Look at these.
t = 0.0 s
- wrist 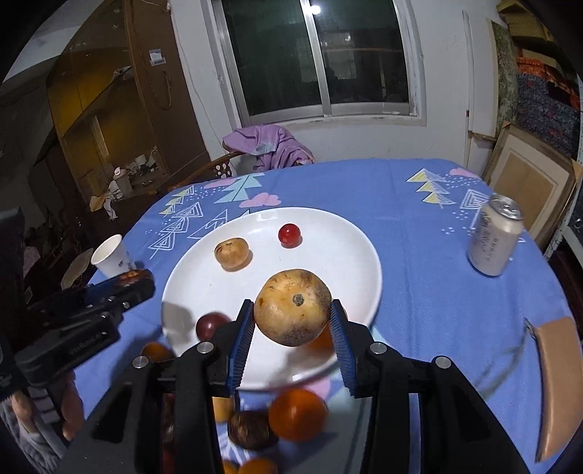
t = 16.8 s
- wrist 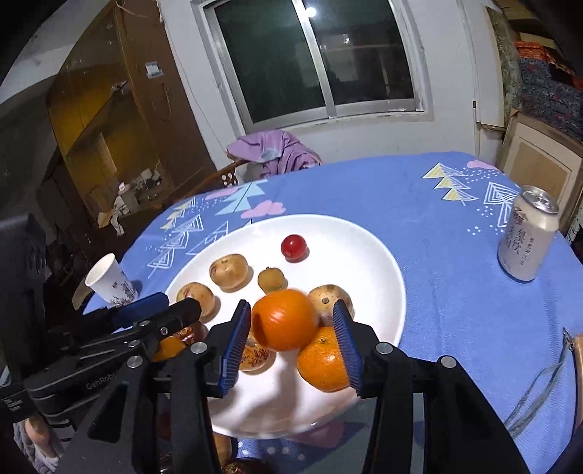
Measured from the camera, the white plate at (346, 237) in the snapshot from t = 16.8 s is 25 centimetres away.
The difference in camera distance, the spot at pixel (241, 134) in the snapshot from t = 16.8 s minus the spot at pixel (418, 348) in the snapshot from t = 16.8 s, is 111 centimetres.
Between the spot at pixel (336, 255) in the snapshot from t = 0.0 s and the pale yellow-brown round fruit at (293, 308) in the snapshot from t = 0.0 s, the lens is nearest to the pale yellow-brown round fruit at (293, 308) in the snapshot from t = 0.0 s.
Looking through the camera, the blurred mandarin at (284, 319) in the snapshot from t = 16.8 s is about 13 centimetres away.
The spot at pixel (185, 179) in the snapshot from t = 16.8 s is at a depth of 113 centimetres.
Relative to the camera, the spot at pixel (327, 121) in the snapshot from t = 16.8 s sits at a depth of 112 centimetres.
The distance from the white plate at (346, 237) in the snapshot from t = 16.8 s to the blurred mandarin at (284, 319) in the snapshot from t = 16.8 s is 14 centimetres.
